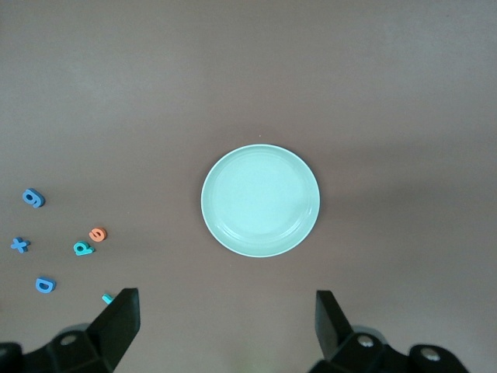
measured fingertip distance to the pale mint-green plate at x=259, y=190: 36 centimetres.
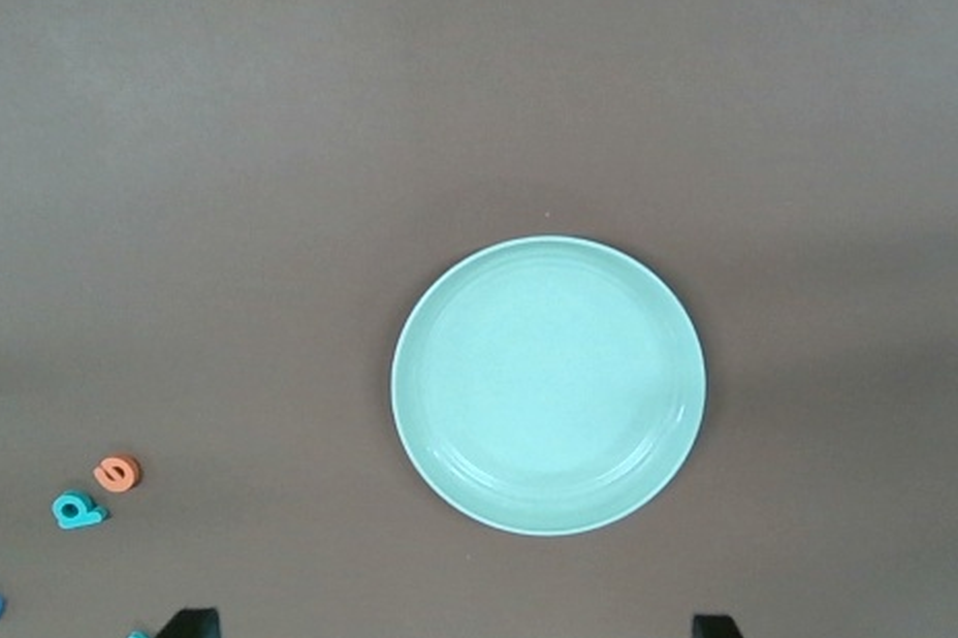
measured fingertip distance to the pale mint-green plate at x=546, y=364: 36 centimetres.
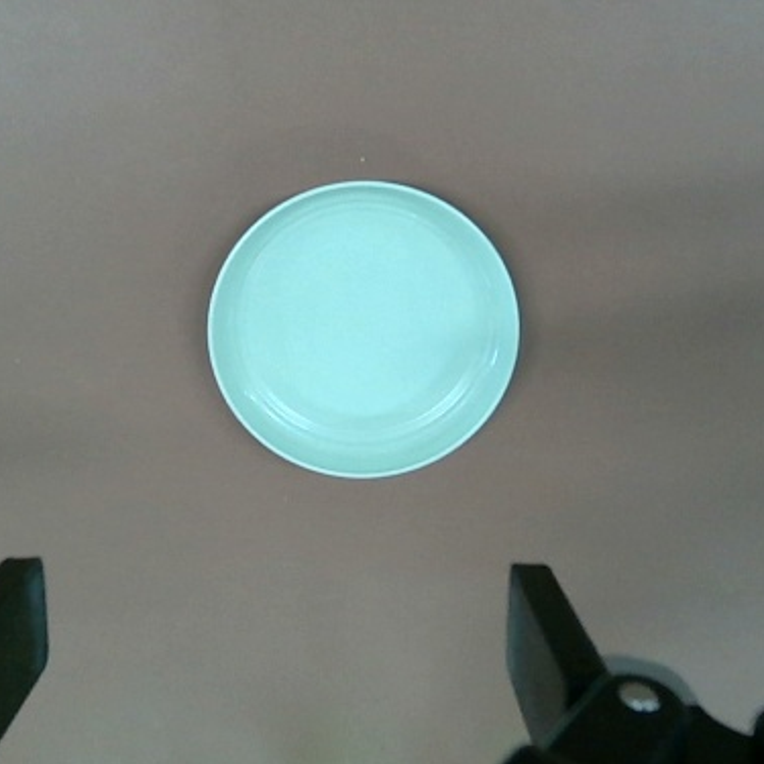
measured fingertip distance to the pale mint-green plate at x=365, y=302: 36 centimetres.
